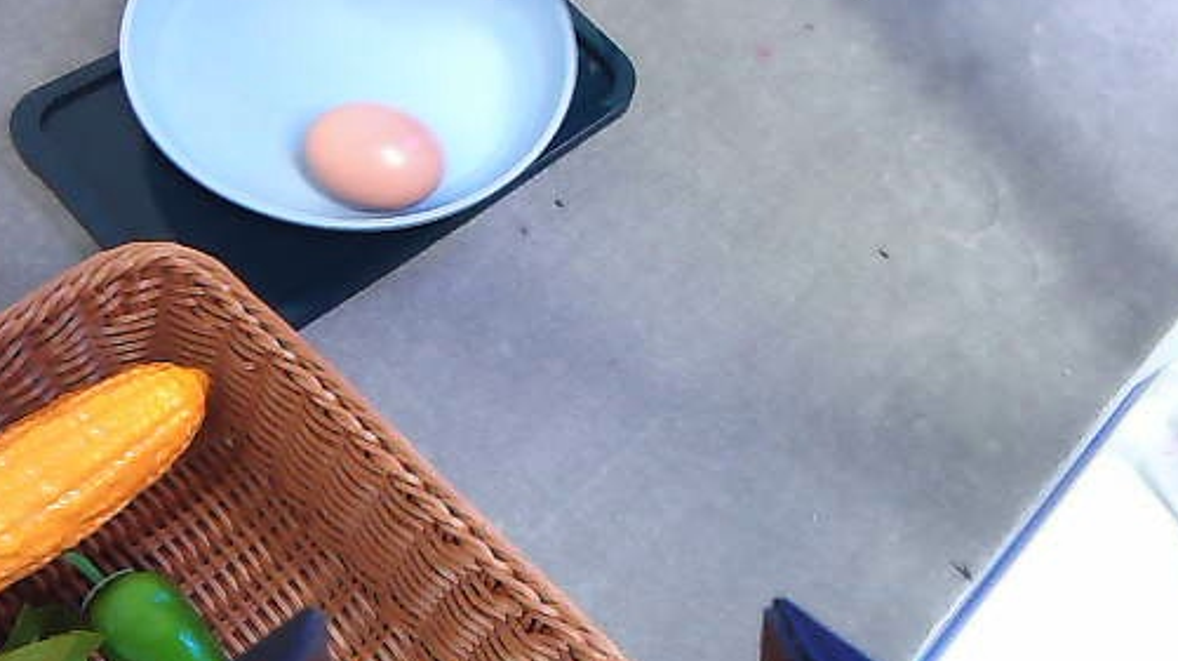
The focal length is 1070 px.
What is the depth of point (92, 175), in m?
0.48
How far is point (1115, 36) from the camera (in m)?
0.65
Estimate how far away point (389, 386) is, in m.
0.46
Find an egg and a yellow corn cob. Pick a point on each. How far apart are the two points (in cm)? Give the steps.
Egg: at (372, 154), depth ≈ 47.2 cm
Yellow corn cob: at (64, 469), depth ≈ 36.6 cm
Difference across the image ≈ 15.6 cm
Depth difference = 47.2 - 36.6 = 10.6 cm
Total distance = sqrt(difference across the image^2 + depth difference^2) = sqrt(15.6^2 + 10.6^2) = 18.9 cm
